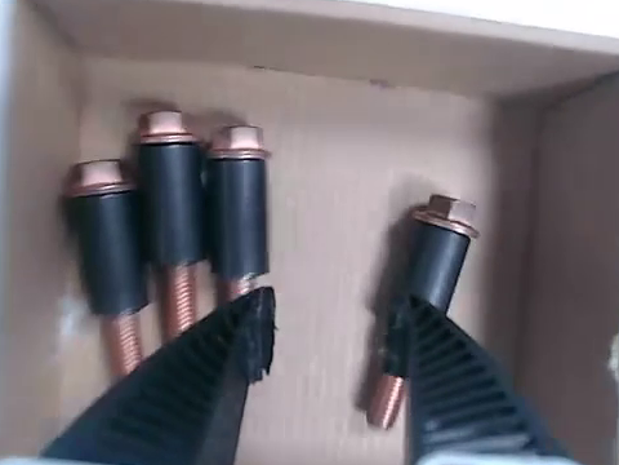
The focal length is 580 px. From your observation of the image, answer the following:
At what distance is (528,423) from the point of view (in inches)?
3.55

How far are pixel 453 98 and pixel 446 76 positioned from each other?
0.015 meters

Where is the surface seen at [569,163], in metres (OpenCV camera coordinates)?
(0.078, -0.021, 0.177)

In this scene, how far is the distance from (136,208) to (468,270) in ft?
0.348

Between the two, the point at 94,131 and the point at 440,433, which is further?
the point at 94,131

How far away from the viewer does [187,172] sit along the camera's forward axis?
0.167 meters

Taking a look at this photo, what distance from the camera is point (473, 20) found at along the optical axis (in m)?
0.143

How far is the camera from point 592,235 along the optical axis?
16.4cm

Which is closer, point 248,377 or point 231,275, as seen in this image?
point 248,377

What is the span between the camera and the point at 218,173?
16.8 centimetres

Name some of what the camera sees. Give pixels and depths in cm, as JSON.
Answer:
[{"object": "open cardboard box", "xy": [319, 23], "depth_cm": 14.3}]

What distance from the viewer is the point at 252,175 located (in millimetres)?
169

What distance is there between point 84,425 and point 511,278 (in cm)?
14.5

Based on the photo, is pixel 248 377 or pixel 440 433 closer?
pixel 440 433

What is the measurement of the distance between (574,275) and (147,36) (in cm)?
13.8

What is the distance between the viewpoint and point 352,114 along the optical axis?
0.185 m

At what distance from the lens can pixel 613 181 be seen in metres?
0.158

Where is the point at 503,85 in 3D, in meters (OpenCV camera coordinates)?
(0.059, -0.044, 0.176)
